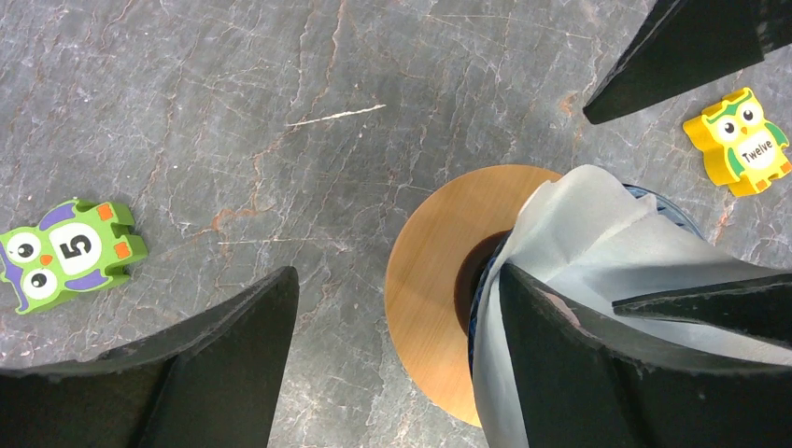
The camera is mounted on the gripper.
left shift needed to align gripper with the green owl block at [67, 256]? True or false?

true

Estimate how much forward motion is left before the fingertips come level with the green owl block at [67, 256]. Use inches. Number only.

2.1

